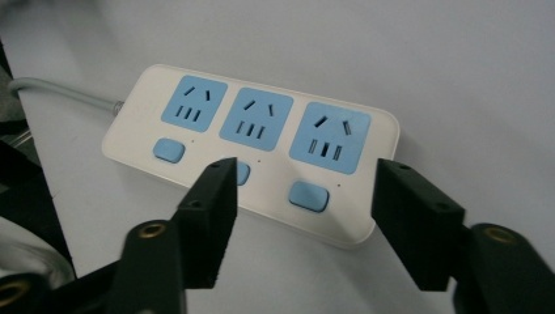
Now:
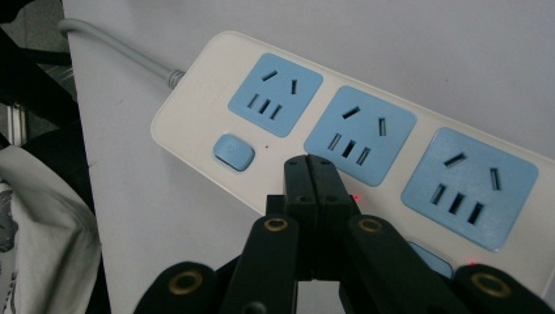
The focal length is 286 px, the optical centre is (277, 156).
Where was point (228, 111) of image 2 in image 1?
[161, 122]
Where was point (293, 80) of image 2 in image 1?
[207, 91]
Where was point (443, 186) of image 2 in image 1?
[315, 140]
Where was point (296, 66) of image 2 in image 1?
[207, 80]
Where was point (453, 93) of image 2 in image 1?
[329, 82]
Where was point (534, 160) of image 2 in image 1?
[368, 111]
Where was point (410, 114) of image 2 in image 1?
[288, 98]
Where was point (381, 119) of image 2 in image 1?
[270, 105]
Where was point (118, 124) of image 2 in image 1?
[75, 157]
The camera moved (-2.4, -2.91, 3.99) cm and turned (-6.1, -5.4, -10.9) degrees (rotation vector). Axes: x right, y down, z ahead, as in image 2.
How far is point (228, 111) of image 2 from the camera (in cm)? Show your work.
In image 1: (161, 122)
Lens distortion: small
Without the rotation = (161, 122) rotated by (6.1, 5.4, 10.9) degrees = (200, 74)
Disparity in y = 74 - 111 = -37 px
Pixels from centre = 74 - 156 = -82 px
Depth = (focal length * move down - pixels from centre * move ahead) / disparity = (286 * (-2.91) - (-82) * 3.99) / (-37) = (-832.26 - (-327.18)) / (-37) = -505.08 / (-37) = 13.7 cm
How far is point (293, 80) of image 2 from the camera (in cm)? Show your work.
In image 1: (207, 91)
Lens distortion: small
Without the rotation = (207, 91) rotated by (6.1, 5.4, 10.9) degrees = (250, 50)
Disparity in x = 250 - 293 = -43 px
Pixels from centre = 250 - 277 = -27 px
Depth = (focal length * move right - pixels from centre * move ahead) / disparity = (286 * (-2.4) - (-27) * 3.99) / (-43) = (-686.4 - (-107.73)) / (-43) = -578.67 / (-43) = 13.5 cm
